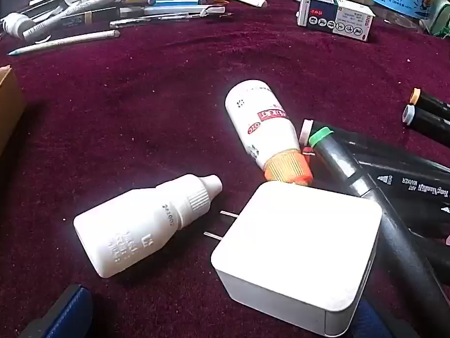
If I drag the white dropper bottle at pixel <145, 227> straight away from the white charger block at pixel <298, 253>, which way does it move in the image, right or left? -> left
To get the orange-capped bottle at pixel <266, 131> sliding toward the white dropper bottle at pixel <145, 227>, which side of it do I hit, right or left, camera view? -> right
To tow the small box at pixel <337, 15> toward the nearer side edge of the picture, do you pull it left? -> no
